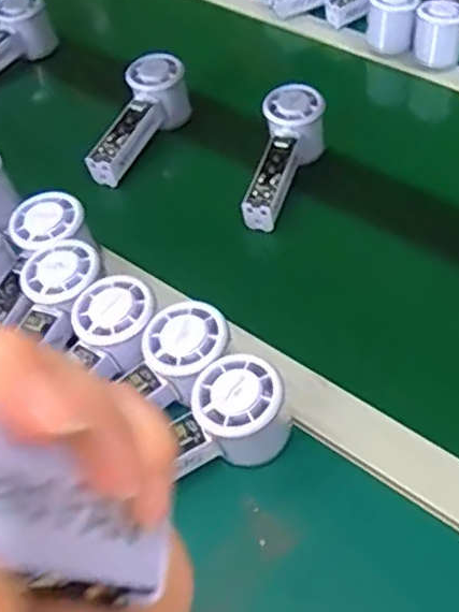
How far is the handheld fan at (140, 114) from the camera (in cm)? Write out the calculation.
Opposite edges: (173, 55), (112, 188)
True size ~ 14.9 cm
Apparent size = sqrt((173 - 112)**2 + (188 - 55)**2) = 146 px
Focal length ~ 680 px
Depth = focal length * true size / apparent size = 680 * 14.9 / 146 = 69.4 cm
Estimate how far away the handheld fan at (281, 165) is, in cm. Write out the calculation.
Opposite edges: (302, 83), (270, 233)
True size ~ 14.4 cm
Apparent size = sqrt((302 - 270)**2 + (233 - 83)**2) = 153 px
Depth = focal length * true size / apparent size = 680 * 14.4 / 153 = 64.0 cm
